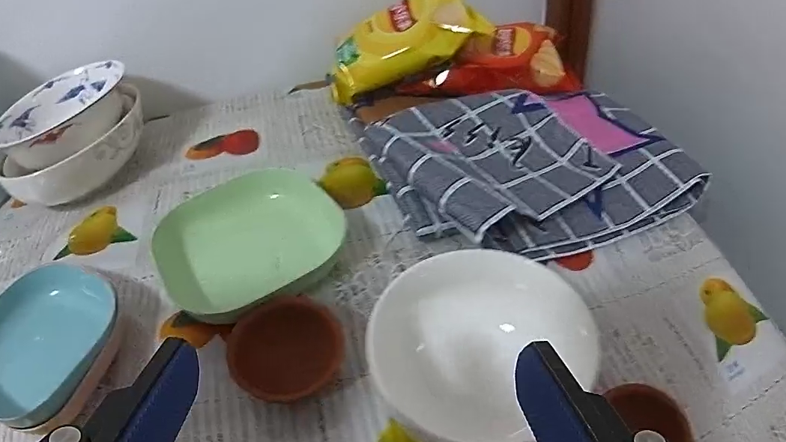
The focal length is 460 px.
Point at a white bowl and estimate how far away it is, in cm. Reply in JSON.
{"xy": [450, 327], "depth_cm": 27.4}
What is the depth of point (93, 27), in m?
0.473
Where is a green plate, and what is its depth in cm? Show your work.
Pixel: (267, 233)
Edges: (162, 280), (336, 203)
Apparent size = sqrt((336 - 162)^2 + (280 - 203)^2) = 190 px
Physical size: about 14.7 cm
Depth = focal length * physical size / apparent size = 460 * 14.7 / 190 = 35.6 cm
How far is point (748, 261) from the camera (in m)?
0.382
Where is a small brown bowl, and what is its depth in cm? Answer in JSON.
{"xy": [283, 347], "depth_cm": 27.1}
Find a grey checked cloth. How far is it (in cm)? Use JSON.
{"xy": [521, 172], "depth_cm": 35.9}
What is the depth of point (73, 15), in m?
0.454
